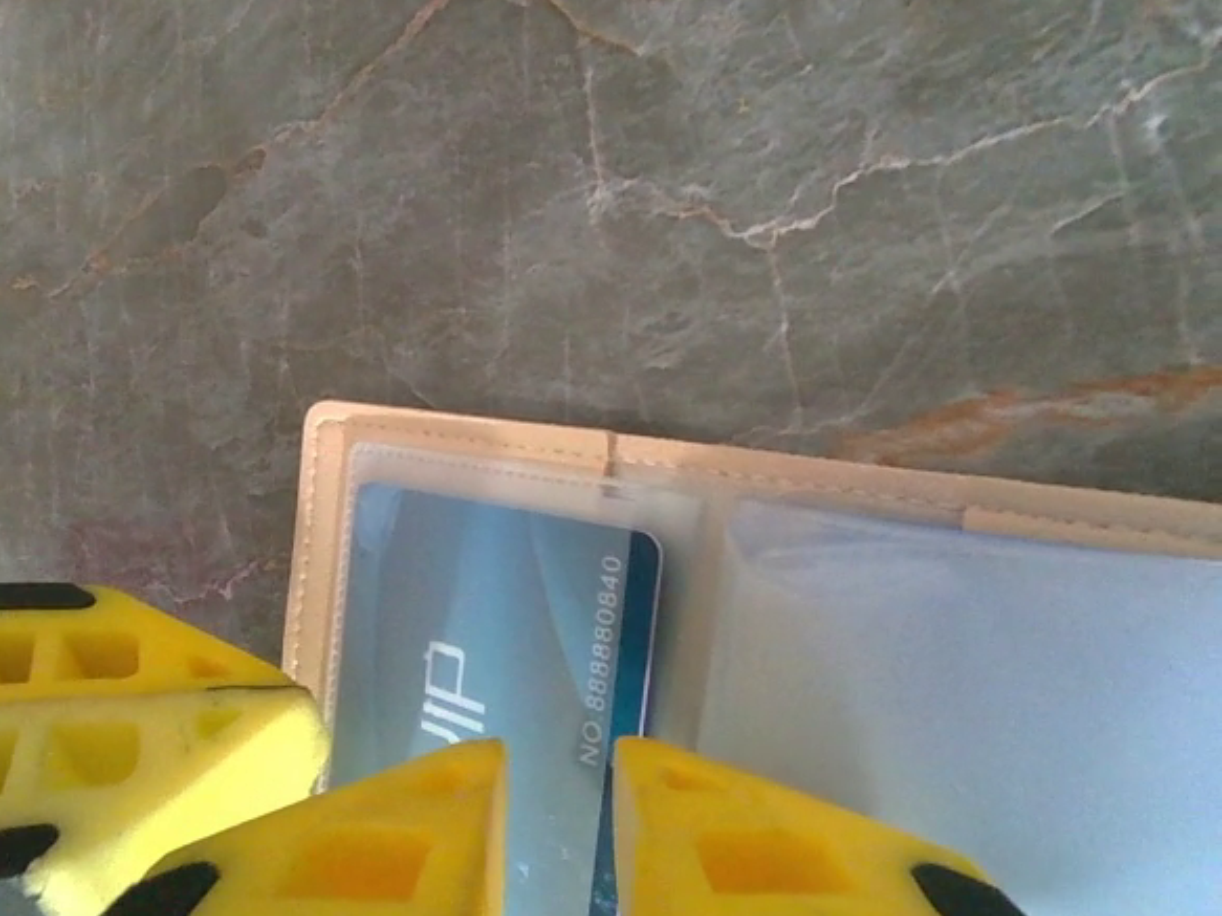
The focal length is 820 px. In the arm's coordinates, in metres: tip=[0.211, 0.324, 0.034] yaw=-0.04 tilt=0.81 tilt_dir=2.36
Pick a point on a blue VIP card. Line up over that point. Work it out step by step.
Blue VIP card: pixel (497, 621)
Spot straight below the gripper: (648, 742)
Error right in the picture ≈ -0.020 m
Error up in the picture ≈ 0.015 m
Picture right, in the arm's axes = (cos(yaw), sin(yaw)) = (cos(-0.04), sin(-0.04)) = (0.999, -0.040)
Picture up, in the arm's axes = (-sin(yaw), cos(yaw)) = (0.040, 0.999)
Move = error right × picture right + error up × picture up = -0.020 × (0.999, -0.040) + 0.015 × (0.040, 0.999) = (-0.019, 0.016) m
Goal = tip + move = (0.211, 0.324) + (-0.019, 0.016) = (0.192, 0.340) m
Length of the move = √((-0.019)² + 0.016²) = 0.025 m
Already lined up (within 0.02 m)? 0.025 ≥ 0.02, so no
